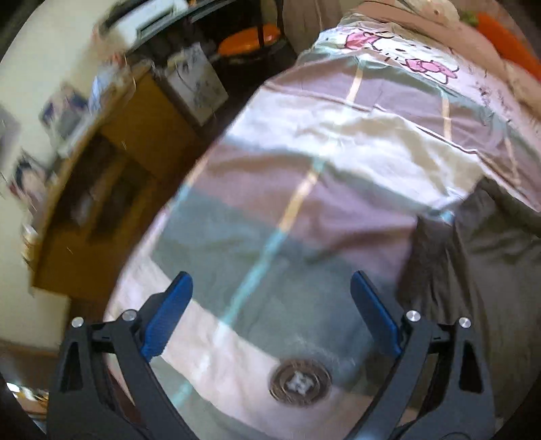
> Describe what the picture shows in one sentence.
An open gripper with blue fingers is above a bed with a striped, pastel-coloured sheet, with a dark garment lying on the right and a wooden piece of furniture on the left.
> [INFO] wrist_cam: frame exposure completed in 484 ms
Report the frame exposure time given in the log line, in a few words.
484 ms
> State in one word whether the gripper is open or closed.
Open
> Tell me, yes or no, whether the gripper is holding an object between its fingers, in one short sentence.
No, there is nothing held between the gripper's fingers.
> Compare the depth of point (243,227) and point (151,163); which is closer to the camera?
point (243,227)
